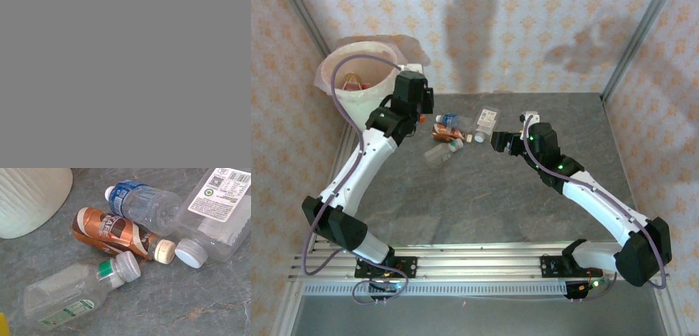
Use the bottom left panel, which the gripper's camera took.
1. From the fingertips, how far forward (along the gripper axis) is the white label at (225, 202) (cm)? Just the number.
26.9
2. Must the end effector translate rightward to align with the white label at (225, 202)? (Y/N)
Y
